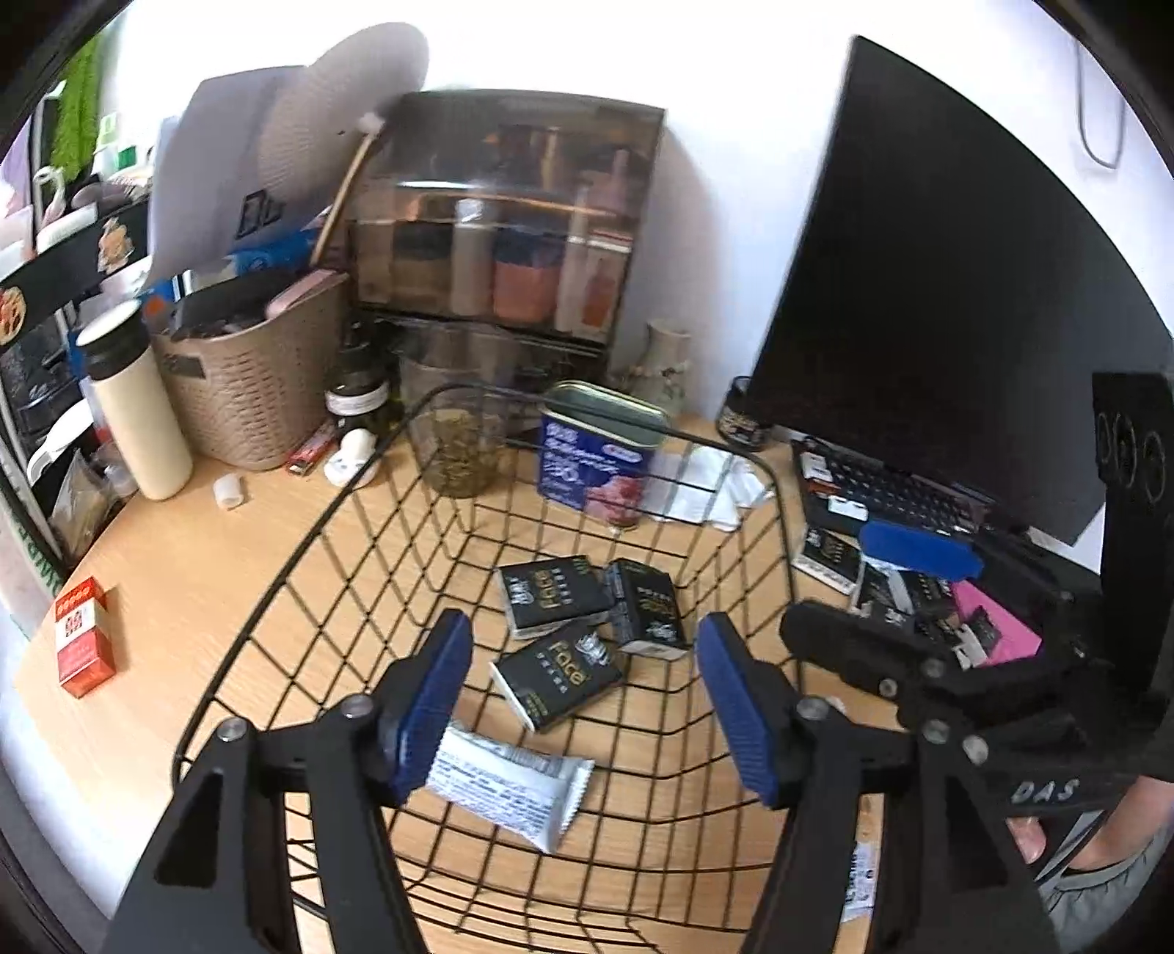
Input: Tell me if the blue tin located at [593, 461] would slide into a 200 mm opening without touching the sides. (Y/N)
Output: Y
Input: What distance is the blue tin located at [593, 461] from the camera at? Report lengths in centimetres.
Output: 31.1 cm, roughly.
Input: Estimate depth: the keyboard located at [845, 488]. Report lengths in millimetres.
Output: Somewhere near 402 mm.
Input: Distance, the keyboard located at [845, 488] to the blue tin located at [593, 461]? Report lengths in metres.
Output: Around 0.274 m.
